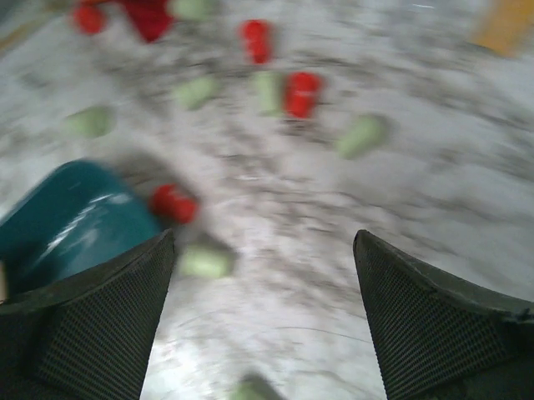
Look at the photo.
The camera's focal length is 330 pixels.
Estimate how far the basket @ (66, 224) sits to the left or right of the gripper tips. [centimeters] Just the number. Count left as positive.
+22.8

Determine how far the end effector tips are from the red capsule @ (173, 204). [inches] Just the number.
8.3

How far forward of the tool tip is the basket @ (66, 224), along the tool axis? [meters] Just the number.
0.138

